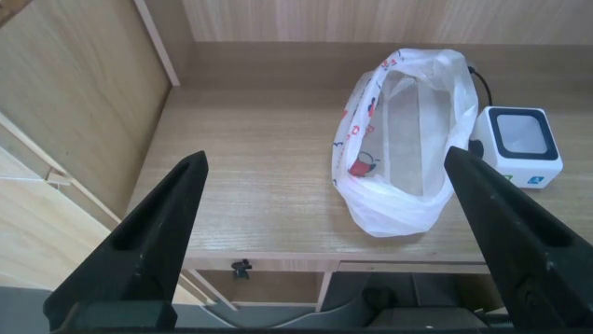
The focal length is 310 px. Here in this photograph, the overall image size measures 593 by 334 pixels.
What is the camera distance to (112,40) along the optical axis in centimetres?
41.9

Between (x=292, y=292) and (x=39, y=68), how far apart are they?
799 mm

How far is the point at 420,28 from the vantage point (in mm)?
626

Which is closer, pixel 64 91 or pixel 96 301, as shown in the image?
pixel 96 301

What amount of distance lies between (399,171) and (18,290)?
1327 millimetres

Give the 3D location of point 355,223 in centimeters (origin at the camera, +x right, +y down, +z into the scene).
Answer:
(7.9, 7.8, 42.3)

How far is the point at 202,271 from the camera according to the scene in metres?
0.644

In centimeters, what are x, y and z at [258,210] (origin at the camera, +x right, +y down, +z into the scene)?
(-5.4, 6.1, 43.3)

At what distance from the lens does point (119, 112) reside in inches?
17.61

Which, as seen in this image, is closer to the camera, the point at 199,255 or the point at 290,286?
the point at 199,255

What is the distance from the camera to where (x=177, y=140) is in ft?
1.653

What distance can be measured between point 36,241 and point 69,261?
12.0cm

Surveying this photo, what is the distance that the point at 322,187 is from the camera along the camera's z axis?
45.5 cm

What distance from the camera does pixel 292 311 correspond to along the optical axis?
3.230 feet

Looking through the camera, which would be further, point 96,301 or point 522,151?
point 522,151

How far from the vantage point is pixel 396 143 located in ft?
1.642

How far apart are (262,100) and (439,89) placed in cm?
30.9

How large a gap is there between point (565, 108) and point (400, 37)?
32.1 cm

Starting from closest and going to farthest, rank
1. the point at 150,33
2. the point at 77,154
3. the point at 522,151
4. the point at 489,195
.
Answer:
the point at 489,195 → the point at 77,154 → the point at 522,151 → the point at 150,33

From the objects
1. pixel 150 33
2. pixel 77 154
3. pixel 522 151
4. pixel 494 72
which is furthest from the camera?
pixel 494 72

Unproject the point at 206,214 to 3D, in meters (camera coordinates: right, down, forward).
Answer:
(-0.126, 0.066, 0.430)

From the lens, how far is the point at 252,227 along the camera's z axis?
0.419 m

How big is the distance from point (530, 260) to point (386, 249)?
0.342 meters
